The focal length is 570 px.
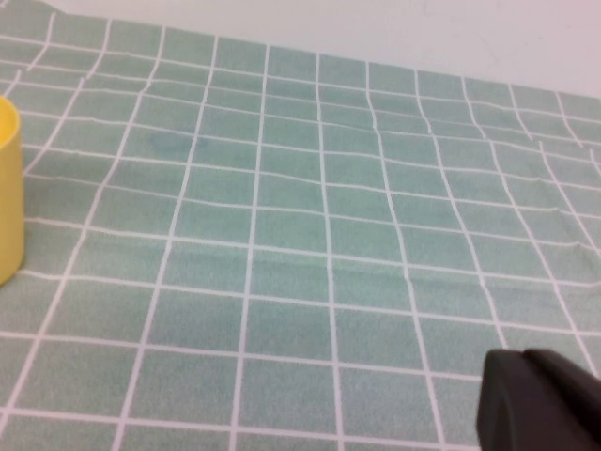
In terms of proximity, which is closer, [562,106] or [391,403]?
[391,403]

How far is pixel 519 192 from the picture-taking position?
0.442 meters

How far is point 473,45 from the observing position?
55.9 centimetres

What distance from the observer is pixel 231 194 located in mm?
380

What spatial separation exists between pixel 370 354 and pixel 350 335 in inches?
0.58

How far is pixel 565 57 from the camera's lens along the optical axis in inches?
22.35

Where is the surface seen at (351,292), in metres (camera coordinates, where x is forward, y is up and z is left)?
(0.329, -0.035, -0.034)

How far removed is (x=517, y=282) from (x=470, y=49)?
0.293m

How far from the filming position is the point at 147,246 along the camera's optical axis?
32.9cm

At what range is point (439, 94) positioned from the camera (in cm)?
54.7

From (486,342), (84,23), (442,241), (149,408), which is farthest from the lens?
(84,23)

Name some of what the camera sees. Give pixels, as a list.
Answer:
- yellow cup (7, 188)

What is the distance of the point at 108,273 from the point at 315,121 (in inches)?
9.07

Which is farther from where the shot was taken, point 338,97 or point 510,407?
point 338,97

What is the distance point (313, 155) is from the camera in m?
0.433

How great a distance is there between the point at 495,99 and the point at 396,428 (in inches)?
15.48

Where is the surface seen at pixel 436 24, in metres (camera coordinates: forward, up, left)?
(0.545, 0.198, -0.136)

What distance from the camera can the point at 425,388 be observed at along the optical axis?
28.7 cm
